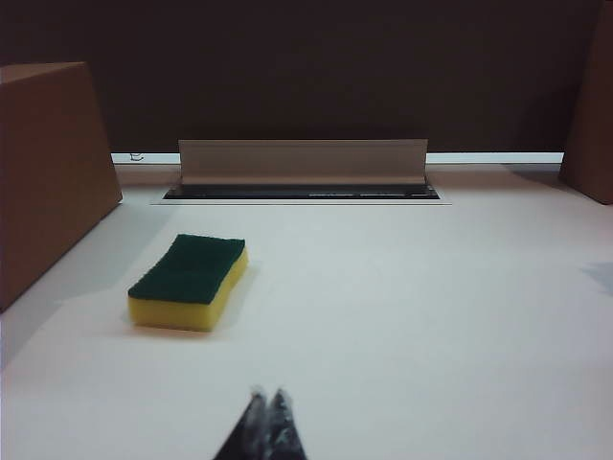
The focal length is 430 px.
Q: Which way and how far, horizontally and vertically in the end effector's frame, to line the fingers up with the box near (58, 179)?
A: Shift 25.7cm left and 11.0cm down.
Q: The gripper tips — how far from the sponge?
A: I estimate 27.0cm.
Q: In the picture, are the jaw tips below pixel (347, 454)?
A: No.
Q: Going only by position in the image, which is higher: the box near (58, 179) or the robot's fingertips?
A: In the image, the box near (58, 179) appears higher than the robot's fingertips.
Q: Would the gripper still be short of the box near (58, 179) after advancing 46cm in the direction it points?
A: no
